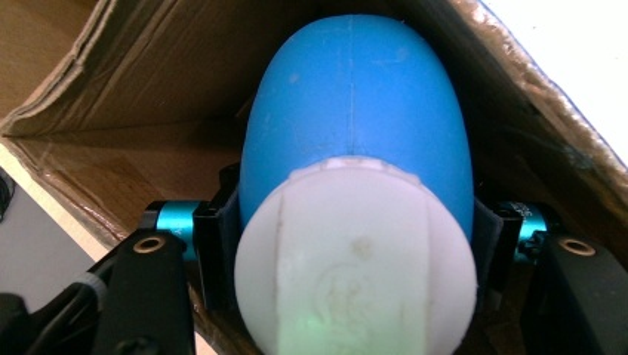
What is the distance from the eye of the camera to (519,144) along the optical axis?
87 millimetres

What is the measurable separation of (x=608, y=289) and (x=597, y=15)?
21.9 centimetres

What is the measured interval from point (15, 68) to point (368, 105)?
0.107 meters

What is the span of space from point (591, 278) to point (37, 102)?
124 mm

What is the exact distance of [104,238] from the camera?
0.068 m

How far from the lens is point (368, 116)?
69 mm

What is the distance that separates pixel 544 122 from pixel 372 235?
0.045 metres

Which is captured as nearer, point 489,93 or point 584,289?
point 584,289

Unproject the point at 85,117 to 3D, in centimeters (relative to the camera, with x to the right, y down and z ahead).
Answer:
(-6.6, -1.7, 9.2)

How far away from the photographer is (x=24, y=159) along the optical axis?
77 mm

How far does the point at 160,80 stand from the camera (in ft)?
0.359

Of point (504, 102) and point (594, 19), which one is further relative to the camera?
point (594, 19)

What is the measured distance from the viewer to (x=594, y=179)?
0.066m

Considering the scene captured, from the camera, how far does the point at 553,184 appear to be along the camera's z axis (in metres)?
0.086

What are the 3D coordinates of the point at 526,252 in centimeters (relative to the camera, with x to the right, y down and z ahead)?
(5.2, 1.8, 7.8)

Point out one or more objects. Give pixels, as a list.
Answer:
- blue-and-white bottle (356, 170)

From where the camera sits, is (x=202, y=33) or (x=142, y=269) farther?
(x=202, y=33)

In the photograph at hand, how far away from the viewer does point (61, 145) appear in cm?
8.7
